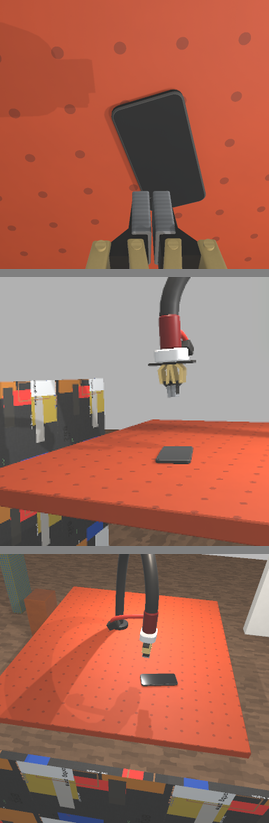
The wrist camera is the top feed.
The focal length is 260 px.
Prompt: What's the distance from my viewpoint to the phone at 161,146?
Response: About 262 mm.

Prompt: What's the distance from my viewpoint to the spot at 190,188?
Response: About 293 mm.

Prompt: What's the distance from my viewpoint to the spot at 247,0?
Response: About 203 mm.

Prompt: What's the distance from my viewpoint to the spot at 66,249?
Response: About 355 mm.

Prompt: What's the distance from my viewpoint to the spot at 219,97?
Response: About 245 mm.

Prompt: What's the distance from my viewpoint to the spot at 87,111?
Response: About 249 mm.

